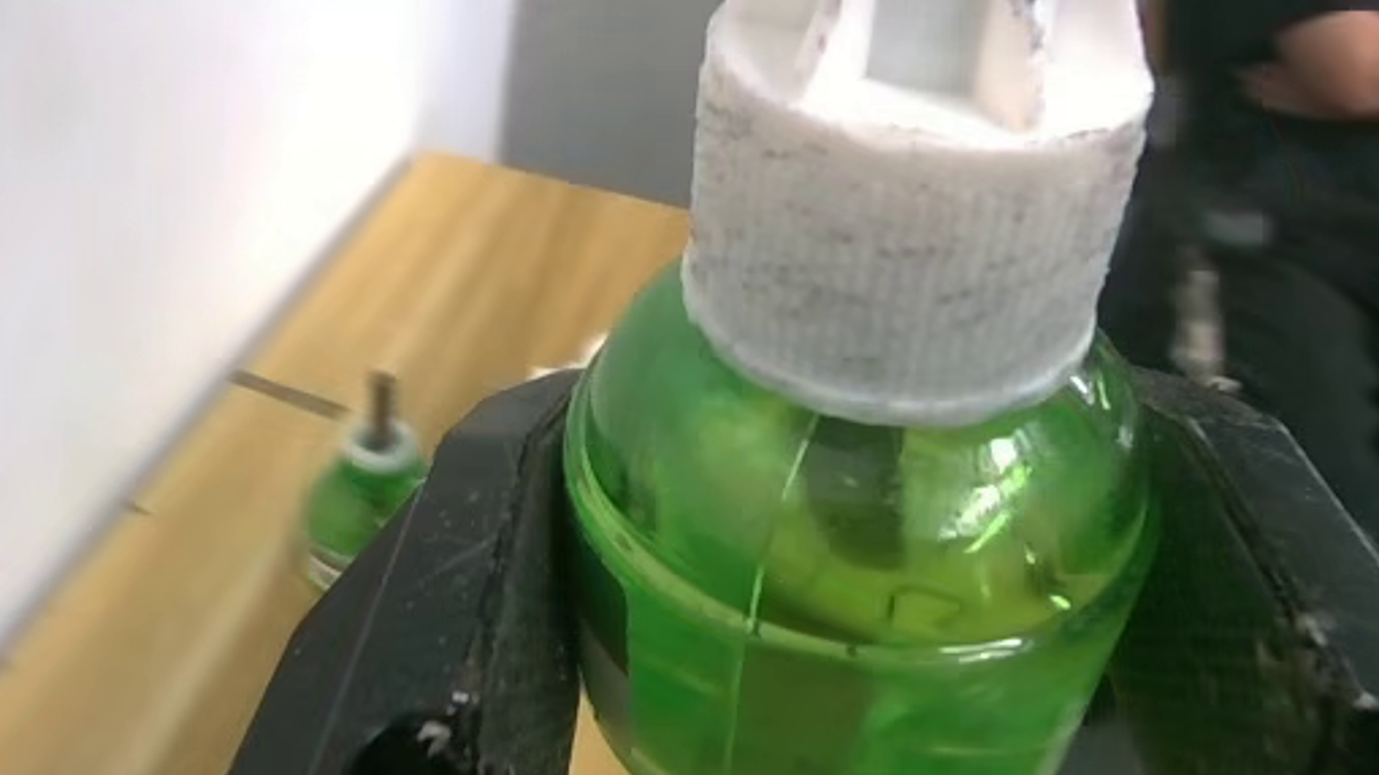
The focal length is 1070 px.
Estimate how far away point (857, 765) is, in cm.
7.0
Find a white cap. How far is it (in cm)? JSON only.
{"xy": [925, 82], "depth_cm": 5.6}
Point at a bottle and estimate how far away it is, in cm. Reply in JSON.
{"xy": [860, 475], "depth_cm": 6.4}
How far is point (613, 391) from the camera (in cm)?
7.1
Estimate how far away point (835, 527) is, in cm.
6.4
